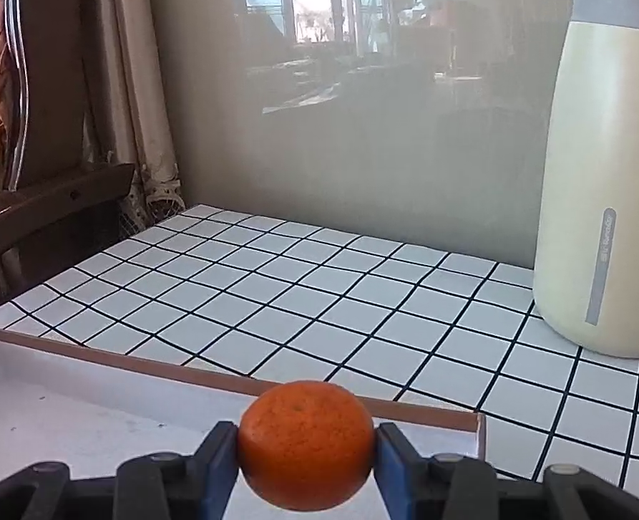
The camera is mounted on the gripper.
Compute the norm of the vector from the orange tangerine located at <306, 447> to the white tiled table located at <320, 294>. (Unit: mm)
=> Just about 315 mm.
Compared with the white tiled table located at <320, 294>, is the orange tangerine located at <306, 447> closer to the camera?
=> yes
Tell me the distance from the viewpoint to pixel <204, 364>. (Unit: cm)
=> I'd say 36 cm.
